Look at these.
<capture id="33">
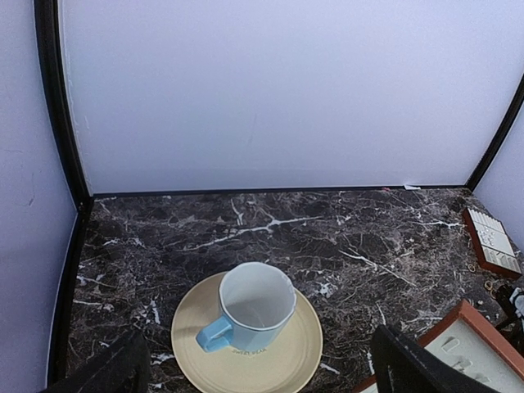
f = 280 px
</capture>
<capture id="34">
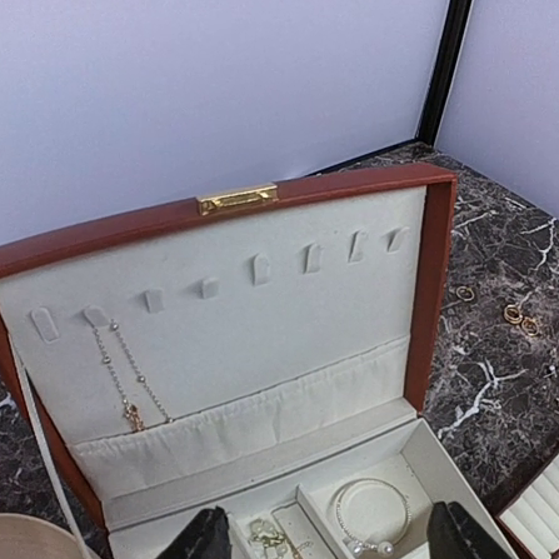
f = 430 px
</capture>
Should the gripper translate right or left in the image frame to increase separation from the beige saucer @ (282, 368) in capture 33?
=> Left.
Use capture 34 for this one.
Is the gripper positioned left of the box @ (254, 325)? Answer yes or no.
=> No.
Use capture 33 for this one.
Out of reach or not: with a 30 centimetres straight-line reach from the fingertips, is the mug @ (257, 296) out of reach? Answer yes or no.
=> No.
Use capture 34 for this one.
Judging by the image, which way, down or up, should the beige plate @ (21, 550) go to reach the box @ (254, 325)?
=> Up.
